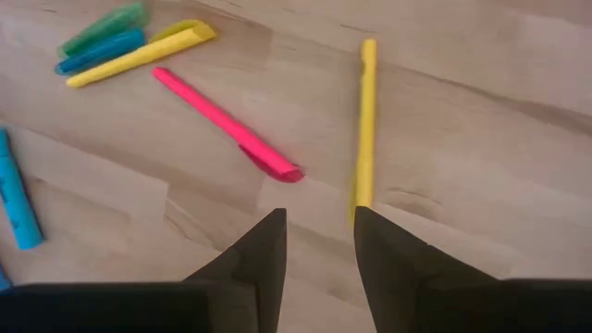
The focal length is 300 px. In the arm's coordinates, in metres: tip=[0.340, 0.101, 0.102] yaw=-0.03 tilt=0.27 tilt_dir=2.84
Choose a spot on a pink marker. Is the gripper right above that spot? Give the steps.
Pink marker: at (228, 125)
Where the gripper would land: (348, 151)
Error right in the picture ≈ -0.089 m
Error up in the picture ≈ 0.016 m
Picture right, in the arm's axes = (cos(yaw), sin(yaw)) = (cos(-0.03), sin(-0.03)) = (1.000, -0.030)
Picture up, in the arm's axes = (-sin(yaw), cos(yaw)) = (0.030, 1.000)
Move = error right * picture right + error up * picture up = -0.089 * (1.000, -0.030) + 0.016 * (0.030, 1.000) = (-0.089, 0.019) m
Goal = tip + move = (0.340, 0.101) + (-0.089, 0.019) = (0.251, 0.120) m
Distance to move = sqrt((-0.089)^2 + 0.019^2) = 0.091 m
Lined up (within 0.02 m)? 0.091 >= 0.02, so no
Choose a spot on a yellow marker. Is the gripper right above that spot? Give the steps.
Yellow marker: at (366, 120)
Where the gripper would land: (348, 151)
Error right in the picture ≈ 0.010 m
Error up in the picture ≈ 0.022 m
Picture right, in the arm's axes = (cos(yaw), sin(yaw)) = (cos(-0.03), sin(-0.03)) = (1.000, -0.030)
Picture up, in the arm's axes = (-sin(yaw), cos(yaw)) = (0.030, 1.000)
Move = error right * picture right + error up * picture up = 0.010 * (1.000, -0.030) + 0.022 * (0.030, 1.000) = (0.011, 0.022) m
Goal = tip + move = (0.340, 0.101) + (0.011, 0.022) = (0.351, 0.123) m
Distance to move = sqrt(0.011^2 + 0.022^2) = 0.025 m
Lined up (within 0.02 m)? 0.025 >= 0.02, so no
